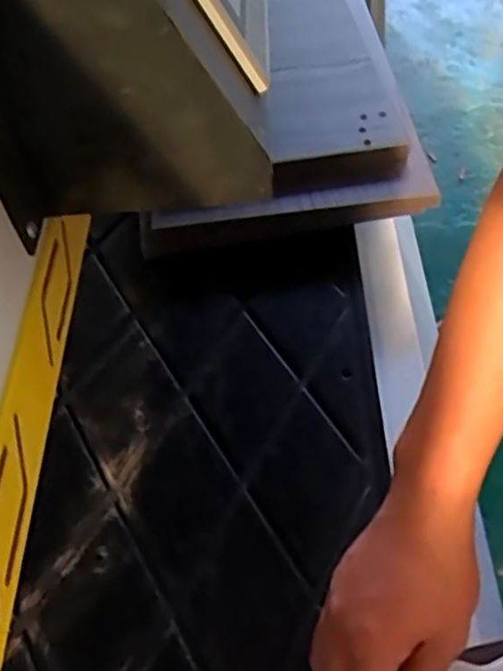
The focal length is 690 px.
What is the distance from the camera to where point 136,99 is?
0.299 metres

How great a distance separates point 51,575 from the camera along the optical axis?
1.794 ft

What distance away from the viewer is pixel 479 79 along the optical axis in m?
2.296

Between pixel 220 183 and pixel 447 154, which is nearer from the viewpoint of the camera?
pixel 220 183

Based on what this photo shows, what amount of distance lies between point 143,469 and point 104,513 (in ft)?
0.142

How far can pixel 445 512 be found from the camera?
1.293ft

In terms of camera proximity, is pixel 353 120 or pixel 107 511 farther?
pixel 353 120

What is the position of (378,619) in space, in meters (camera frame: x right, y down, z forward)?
(0.071, 0.154, 0.392)

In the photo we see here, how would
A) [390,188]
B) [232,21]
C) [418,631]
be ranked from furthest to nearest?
1. [390,188]
2. [418,631]
3. [232,21]

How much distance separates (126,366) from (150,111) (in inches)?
14.88

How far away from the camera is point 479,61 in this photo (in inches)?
92.39

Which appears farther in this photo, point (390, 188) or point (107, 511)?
point (390, 188)

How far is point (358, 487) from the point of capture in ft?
1.845

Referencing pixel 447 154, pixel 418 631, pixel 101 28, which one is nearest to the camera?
pixel 101 28

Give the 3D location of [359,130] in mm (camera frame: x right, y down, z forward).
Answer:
(120, -227, 732)

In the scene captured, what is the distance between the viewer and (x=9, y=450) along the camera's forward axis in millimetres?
310

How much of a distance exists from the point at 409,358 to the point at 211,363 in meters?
0.239

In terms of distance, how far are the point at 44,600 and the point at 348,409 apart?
27.3 centimetres

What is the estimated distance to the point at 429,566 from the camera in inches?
15.49

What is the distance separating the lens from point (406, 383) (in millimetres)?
764

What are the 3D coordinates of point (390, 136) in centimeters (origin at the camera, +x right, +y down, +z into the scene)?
(15.2, -21.8, 72.5)

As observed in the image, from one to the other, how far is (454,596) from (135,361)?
363 mm

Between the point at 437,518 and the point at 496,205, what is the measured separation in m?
0.182
